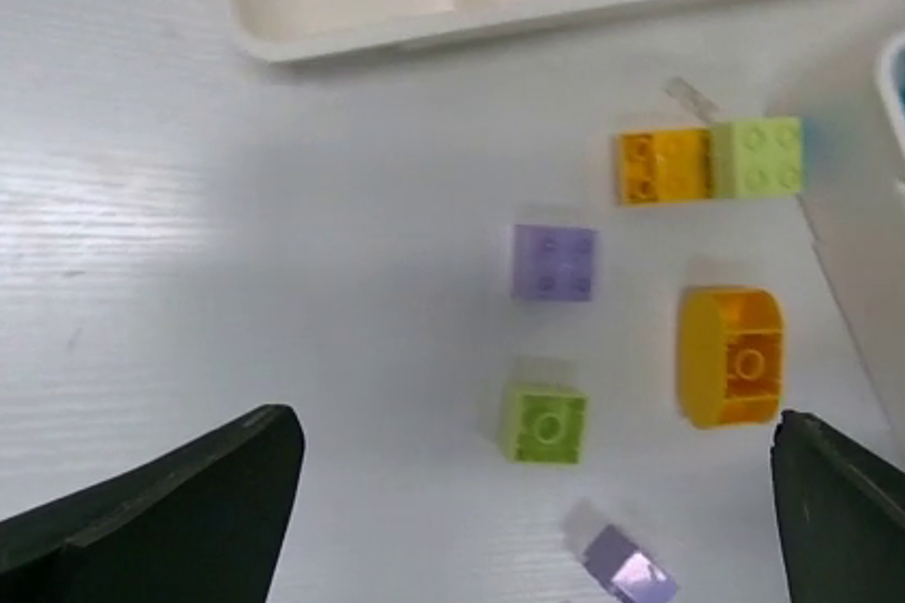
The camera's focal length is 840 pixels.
An arm moving in from the image's left side grabs the first object it reaches horizontally. Which is it, the pale purple lego located at <553, 257> or the yellow lego located at <730, 381>? -> The pale purple lego.
If a hand at the photo's centre retreats from the yellow lego located at <730, 381>, does it go left or right? -> Left.
